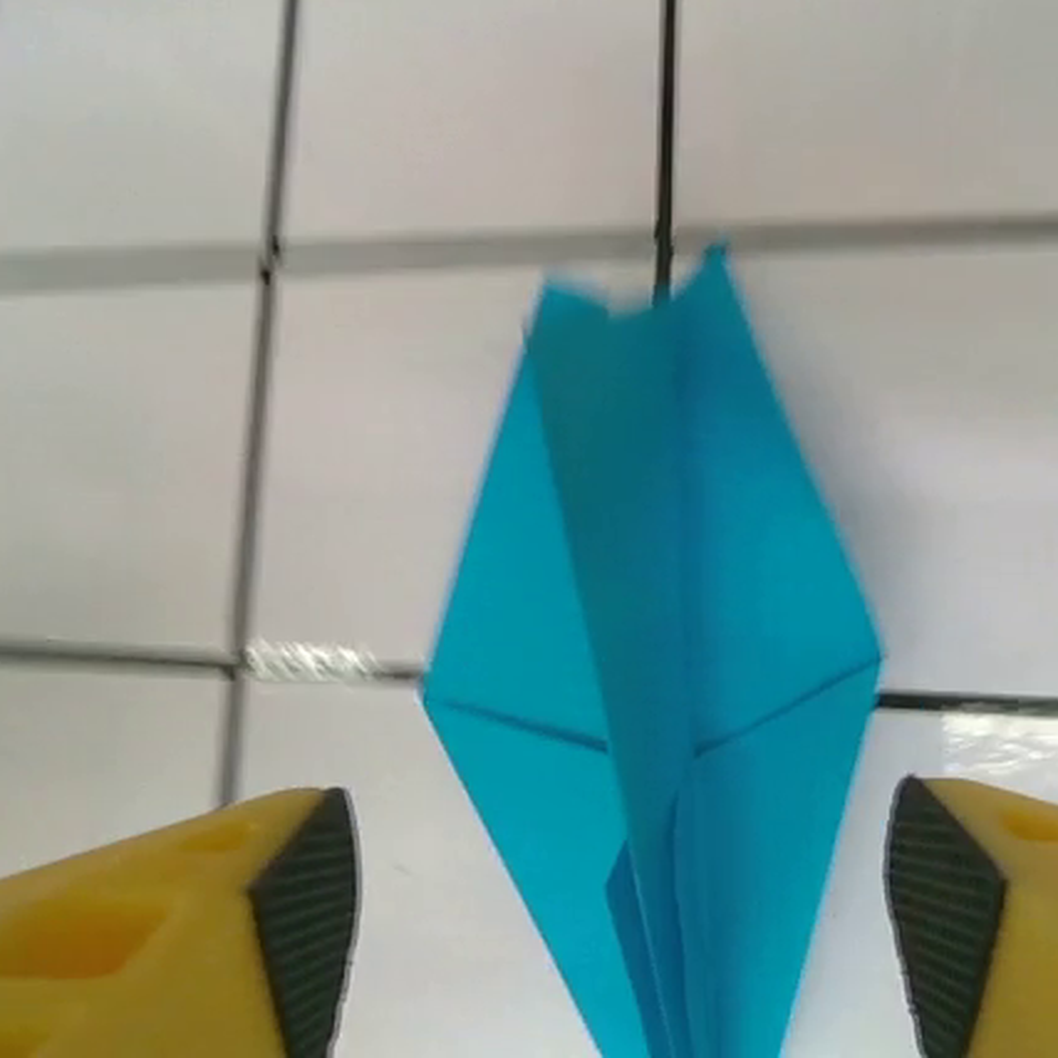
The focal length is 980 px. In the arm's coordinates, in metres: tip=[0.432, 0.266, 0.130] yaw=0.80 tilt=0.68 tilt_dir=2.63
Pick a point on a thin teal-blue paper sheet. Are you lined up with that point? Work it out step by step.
Thin teal-blue paper sheet: at (655, 675)
Where the gripper would land if lowered straight down: (730, 743)
Gap right in the picture ≈ -0.013 m
Gap up in the picture ≈ 0.014 m
Picture right, in the arm's axes = (cos(yaw), sin(yaw)) = (cos(0.80), sin(0.80)) = (0.697, 0.717)
Picture up, in the arm's axes = (-sin(yaw), cos(yaw)) = (-0.717, 0.697)
Move = gap right * picture right + gap up * picture up = -0.013 * (0.697, 0.717) + 0.014 * (-0.717, 0.697) = (-0.019, 0.000) m
Target = tip + move = (0.432, 0.266) + (-0.019, 0.000) = (0.413, 0.266) m
Length of the move = sqrt((-0.019)^2 + 0.000^2) = 0.019 m
Lined up (within 0.02 m)? 0.019 < 0.02, so yes
